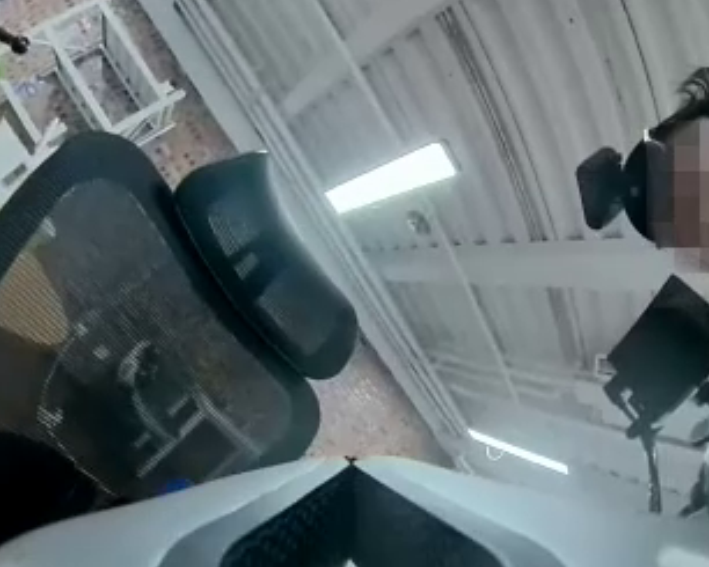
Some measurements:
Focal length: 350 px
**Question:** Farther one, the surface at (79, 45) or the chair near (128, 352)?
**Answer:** surface at (79, 45)

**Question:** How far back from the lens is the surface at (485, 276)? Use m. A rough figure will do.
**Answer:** 2.4

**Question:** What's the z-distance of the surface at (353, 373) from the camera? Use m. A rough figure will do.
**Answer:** 3.6

